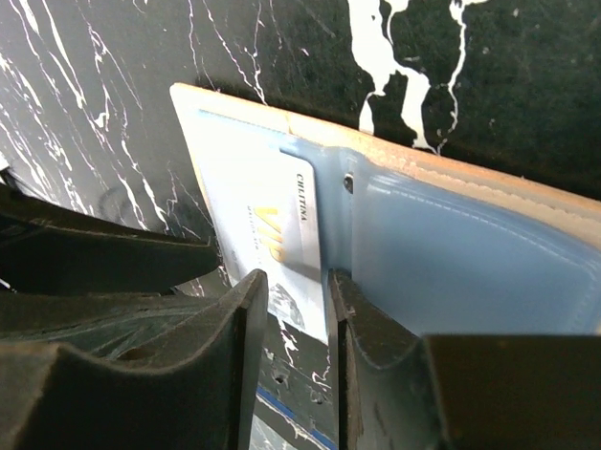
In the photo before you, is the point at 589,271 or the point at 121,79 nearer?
the point at 589,271

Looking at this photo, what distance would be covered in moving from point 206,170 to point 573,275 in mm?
129

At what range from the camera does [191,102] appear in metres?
0.154

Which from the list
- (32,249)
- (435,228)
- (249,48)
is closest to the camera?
(435,228)

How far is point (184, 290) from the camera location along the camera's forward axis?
0.911ft

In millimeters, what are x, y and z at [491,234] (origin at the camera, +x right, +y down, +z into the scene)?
(44, 2, 93)

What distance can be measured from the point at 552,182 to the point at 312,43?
66mm

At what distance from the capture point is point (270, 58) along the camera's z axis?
11.9 cm

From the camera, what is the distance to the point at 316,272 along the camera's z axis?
15.2 centimetres

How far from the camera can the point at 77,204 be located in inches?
15.30

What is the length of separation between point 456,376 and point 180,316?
0.486 feet

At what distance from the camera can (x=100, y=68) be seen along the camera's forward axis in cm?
20.2

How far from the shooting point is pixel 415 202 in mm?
104

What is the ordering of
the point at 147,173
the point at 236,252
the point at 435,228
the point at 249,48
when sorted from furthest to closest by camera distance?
the point at 147,173 → the point at 236,252 → the point at 249,48 → the point at 435,228

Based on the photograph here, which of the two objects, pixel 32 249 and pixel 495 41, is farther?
pixel 32 249

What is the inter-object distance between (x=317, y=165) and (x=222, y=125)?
4.2 centimetres

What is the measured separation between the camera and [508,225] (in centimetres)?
8.9

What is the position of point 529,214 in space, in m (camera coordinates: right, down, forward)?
(0.049, -0.002, 0.086)

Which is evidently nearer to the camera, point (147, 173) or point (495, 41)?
point (495, 41)

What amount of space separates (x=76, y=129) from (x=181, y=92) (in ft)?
0.515

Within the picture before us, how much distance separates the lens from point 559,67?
2.80 inches

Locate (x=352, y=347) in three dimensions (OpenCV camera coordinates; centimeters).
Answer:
(1.0, 2.4, 8.2)

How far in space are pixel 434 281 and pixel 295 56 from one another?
72 mm
